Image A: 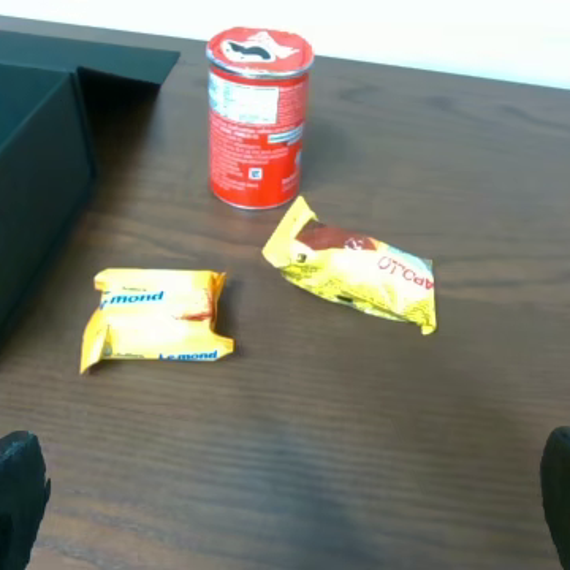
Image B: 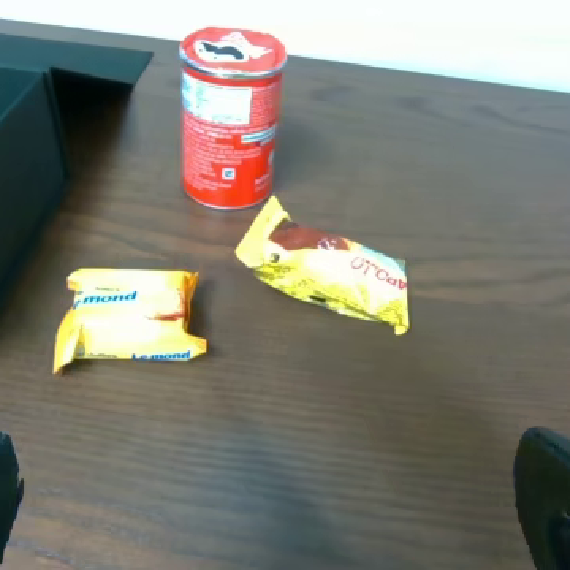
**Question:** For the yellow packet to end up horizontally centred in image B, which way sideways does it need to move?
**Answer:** right

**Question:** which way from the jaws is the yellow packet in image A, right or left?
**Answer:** left

